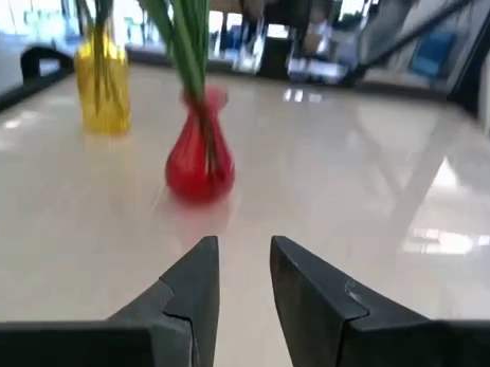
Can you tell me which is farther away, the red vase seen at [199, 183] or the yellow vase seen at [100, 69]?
yellow vase
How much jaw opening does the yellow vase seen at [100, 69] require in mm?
60
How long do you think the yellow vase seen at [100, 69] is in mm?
122
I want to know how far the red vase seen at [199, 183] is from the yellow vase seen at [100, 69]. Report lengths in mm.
207
